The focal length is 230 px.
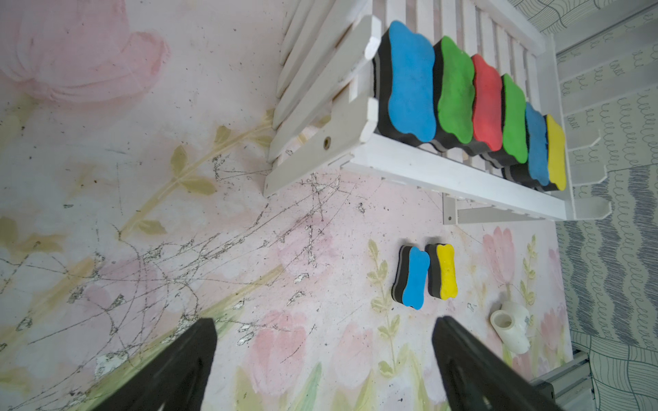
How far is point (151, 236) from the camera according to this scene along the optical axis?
19.5 centimetres

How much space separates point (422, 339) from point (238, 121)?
1.143 feet

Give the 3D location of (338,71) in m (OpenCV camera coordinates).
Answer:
(0.007, -0.065, 0.123)

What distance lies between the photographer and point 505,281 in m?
0.43

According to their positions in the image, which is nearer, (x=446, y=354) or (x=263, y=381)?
(x=446, y=354)

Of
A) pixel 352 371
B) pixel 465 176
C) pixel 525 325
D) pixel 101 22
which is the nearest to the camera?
pixel 465 176

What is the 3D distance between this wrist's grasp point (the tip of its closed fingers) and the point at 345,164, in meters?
0.08

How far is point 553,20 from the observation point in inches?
22.40

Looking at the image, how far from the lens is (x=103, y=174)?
185mm

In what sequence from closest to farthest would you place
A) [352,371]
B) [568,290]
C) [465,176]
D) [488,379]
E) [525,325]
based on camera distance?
[488,379], [465,176], [352,371], [525,325], [568,290]

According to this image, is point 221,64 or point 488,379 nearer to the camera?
point 488,379

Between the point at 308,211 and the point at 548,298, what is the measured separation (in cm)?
57.5

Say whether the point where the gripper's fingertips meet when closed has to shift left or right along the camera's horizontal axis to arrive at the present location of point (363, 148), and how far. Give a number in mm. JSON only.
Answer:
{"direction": "right", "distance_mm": 21}

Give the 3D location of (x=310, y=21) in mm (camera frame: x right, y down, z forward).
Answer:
(-11, -134, 184)

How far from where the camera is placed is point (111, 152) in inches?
7.46

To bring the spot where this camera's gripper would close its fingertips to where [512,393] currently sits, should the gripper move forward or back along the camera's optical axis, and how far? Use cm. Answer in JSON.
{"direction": "back", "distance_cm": 3.6}

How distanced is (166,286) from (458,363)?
0.703 ft

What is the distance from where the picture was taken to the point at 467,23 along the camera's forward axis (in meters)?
0.22

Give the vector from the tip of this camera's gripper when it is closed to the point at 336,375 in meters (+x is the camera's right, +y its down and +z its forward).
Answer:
(0.013, 0.130, 0.159)

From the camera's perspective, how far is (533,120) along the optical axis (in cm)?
21.3

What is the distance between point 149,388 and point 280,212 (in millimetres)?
189

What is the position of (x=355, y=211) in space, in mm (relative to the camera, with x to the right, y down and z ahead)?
(39, 13, 293)

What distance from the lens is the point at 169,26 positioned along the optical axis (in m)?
0.22

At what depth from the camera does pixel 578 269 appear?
571mm

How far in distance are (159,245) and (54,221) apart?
0.222 ft

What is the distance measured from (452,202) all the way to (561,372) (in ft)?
1.49

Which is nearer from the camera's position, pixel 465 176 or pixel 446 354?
pixel 446 354
